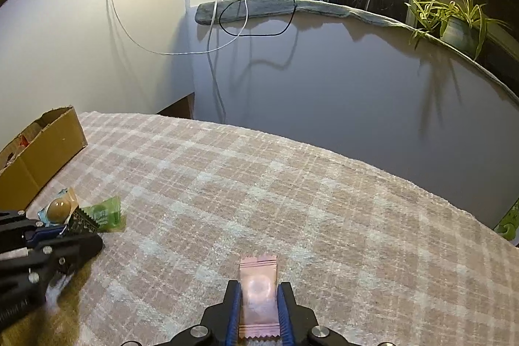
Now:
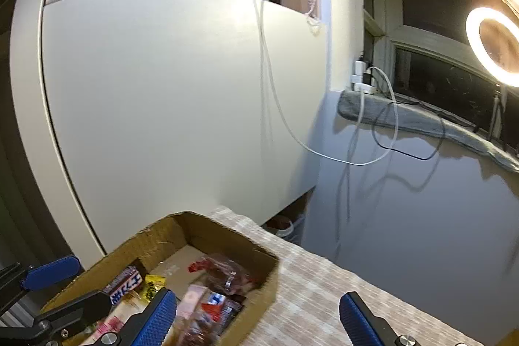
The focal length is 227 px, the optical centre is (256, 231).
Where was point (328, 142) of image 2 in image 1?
[195, 50]
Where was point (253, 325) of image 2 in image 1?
[59, 162]
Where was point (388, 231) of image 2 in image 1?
[268, 115]
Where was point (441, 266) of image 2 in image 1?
[335, 141]
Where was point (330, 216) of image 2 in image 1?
[213, 117]
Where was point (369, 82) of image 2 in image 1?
out of view
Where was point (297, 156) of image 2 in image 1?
[160, 65]
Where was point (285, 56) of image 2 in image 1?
out of view
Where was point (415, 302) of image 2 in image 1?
hidden
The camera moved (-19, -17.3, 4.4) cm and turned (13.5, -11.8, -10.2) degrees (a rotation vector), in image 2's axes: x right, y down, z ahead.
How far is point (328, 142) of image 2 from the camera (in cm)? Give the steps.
Match in image 1: (195, 50)
Lens distortion: too large to triangulate
Depth by eye ≈ 60.7 cm
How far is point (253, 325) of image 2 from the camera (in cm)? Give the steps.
Match in image 1: (59, 162)
Lens distortion: too large to triangulate
Depth by eye ≈ 22.2 cm
